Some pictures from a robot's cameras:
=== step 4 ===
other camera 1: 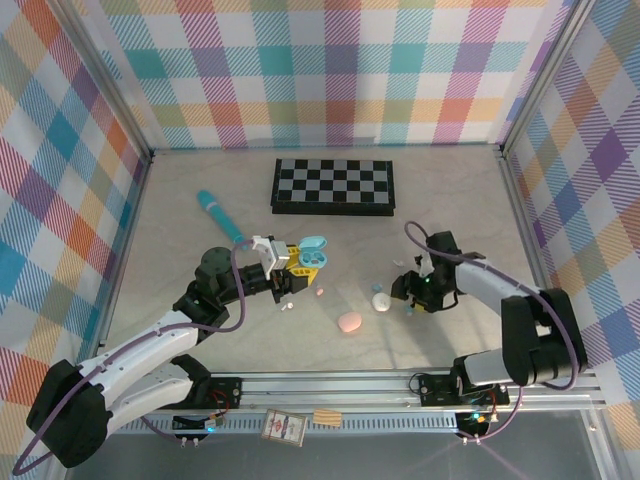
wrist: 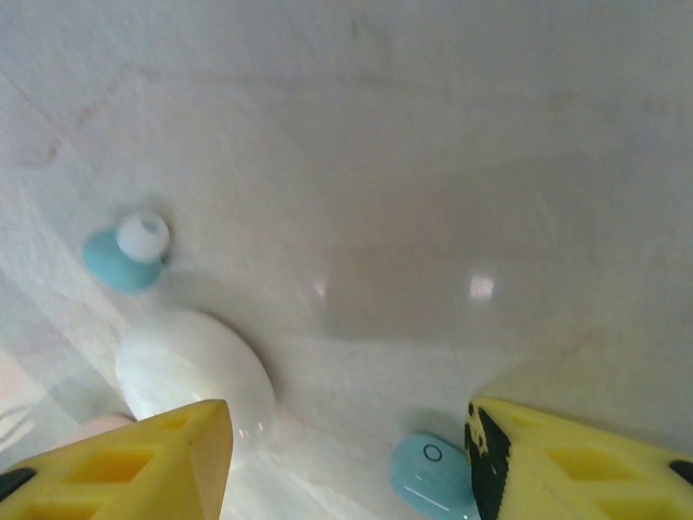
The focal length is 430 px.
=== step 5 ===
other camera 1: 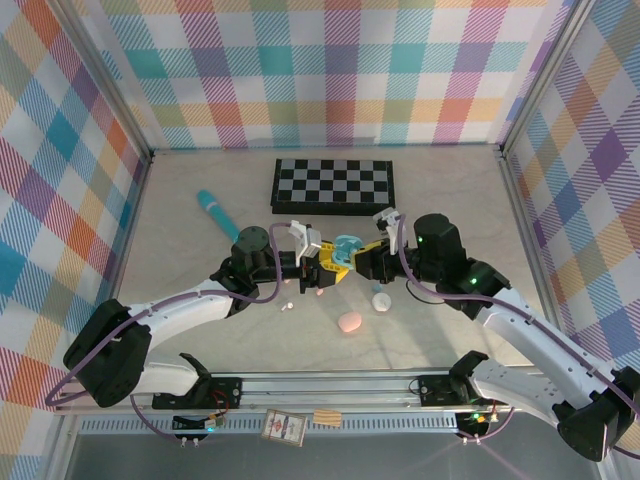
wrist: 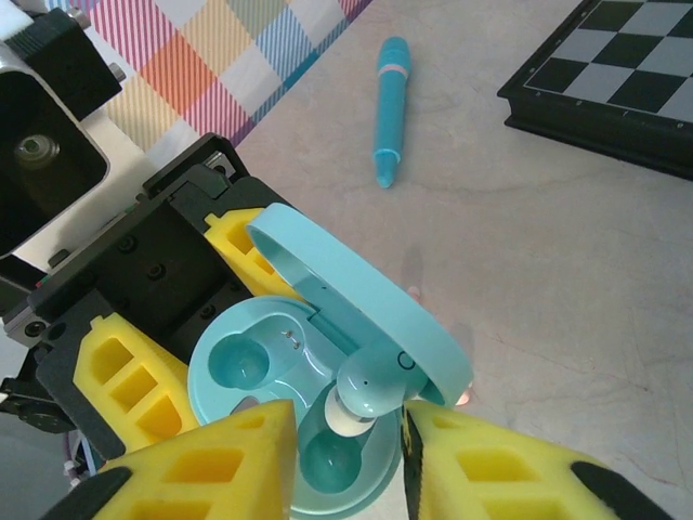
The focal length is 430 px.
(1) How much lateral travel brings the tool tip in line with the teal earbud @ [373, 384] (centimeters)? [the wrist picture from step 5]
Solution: Right 0.5 centimetres.
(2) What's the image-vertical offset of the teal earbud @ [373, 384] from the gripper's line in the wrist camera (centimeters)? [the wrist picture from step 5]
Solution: Up 1.3 centimetres.
